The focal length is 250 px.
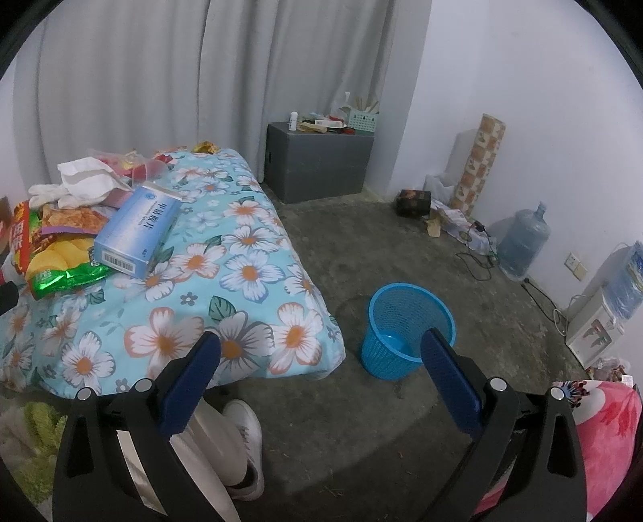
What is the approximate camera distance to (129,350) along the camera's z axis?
0.166m

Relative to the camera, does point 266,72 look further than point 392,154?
No

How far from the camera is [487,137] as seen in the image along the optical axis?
1120 millimetres

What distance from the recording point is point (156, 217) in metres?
0.262

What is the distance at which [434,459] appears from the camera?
1.717 ft

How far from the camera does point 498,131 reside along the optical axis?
1059 millimetres

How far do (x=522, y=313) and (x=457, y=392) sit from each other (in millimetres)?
1417

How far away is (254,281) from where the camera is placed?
26.2cm

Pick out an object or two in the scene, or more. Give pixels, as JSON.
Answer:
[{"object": "blue mesh wastebasket", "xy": [408, 333]}]

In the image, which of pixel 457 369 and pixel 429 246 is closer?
pixel 457 369

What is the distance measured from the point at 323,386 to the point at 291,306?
54.2 cm

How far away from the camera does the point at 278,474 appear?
1.576ft

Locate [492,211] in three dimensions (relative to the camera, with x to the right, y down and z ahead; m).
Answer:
(1.198, -0.388, 1.389)

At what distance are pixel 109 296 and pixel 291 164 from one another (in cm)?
118.3

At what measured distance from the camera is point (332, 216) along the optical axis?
135.4 centimetres

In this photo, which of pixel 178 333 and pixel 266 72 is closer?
pixel 178 333

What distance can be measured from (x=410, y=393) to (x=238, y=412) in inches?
20.72

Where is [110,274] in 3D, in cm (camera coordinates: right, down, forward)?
(-24.6, 0.8, 21.6)
